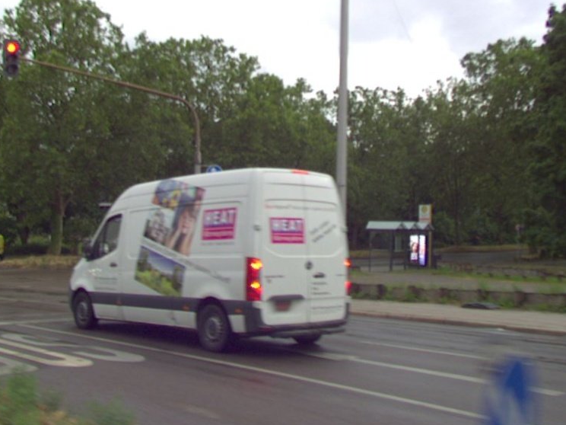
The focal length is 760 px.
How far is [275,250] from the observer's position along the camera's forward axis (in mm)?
10256

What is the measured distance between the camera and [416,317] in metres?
16.2

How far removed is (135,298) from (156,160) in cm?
2975

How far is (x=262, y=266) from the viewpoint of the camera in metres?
10.2

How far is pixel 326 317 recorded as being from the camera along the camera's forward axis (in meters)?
10.8

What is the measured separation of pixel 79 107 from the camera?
37346mm

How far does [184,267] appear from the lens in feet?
36.9

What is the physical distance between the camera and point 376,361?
34.6 ft

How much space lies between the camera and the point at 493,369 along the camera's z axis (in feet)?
32.8

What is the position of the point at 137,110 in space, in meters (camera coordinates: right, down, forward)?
(-7.85, -5.27, 40.35)

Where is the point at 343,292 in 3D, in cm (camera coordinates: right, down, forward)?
(86, 112, 1109)

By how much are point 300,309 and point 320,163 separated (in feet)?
158

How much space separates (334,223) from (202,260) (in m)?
1.98

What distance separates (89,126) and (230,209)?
29.2 metres

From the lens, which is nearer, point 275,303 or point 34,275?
point 275,303

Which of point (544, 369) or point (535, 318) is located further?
point (535, 318)

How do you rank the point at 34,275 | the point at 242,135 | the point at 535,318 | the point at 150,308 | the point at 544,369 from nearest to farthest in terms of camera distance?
the point at 544,369, the point at 150,308, the point at 535,318, the point at 34,275, the point at 242,135

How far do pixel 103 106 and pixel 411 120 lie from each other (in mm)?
40866

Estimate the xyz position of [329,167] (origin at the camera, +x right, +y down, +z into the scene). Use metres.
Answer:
(3.38, -3.25, 57.41)

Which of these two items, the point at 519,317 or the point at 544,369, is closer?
the point at 544,369

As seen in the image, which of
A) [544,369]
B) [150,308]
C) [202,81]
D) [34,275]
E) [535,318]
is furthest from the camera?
[202,81]

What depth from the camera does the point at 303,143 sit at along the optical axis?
171ft

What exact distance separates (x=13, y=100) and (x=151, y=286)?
2757cm
